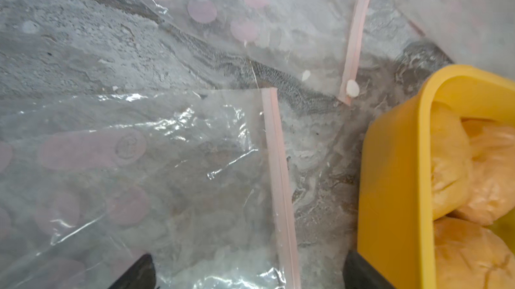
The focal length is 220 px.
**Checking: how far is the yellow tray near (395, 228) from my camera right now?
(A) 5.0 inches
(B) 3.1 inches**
(A)

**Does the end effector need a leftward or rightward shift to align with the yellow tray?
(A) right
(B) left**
(A)

